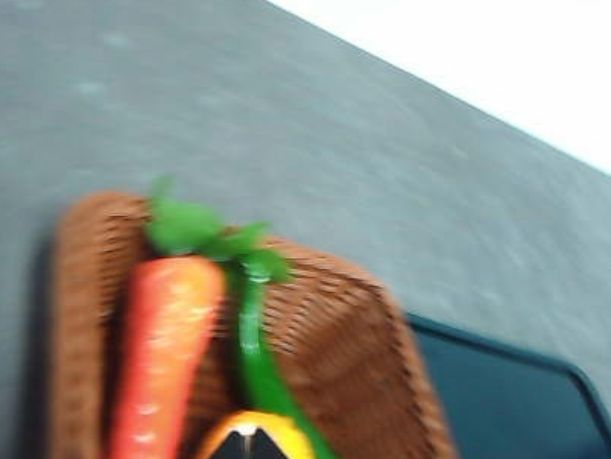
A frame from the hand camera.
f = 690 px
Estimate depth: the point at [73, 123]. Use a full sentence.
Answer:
From the lens, the point at [73, 123] is about 44.0 cm away.
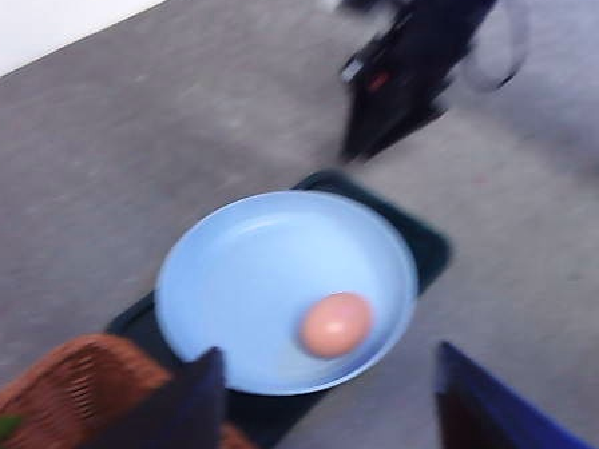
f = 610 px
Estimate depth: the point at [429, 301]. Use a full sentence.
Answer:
From the lens, the point at [429, 301] is about 50.6 cm away.
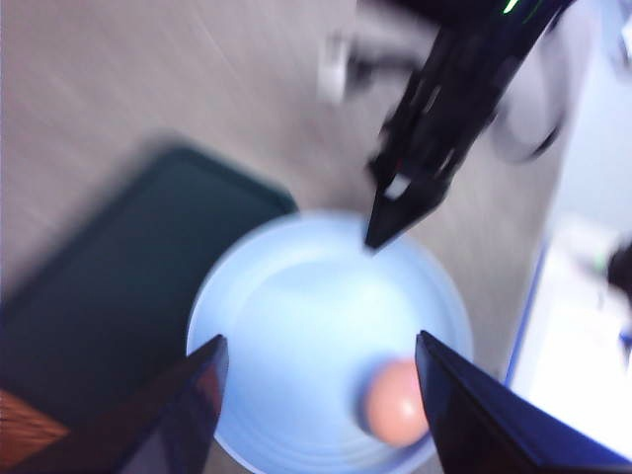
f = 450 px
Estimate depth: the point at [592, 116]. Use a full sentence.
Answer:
From the lens, the point at [592, 116] is about 60.2 cm away.
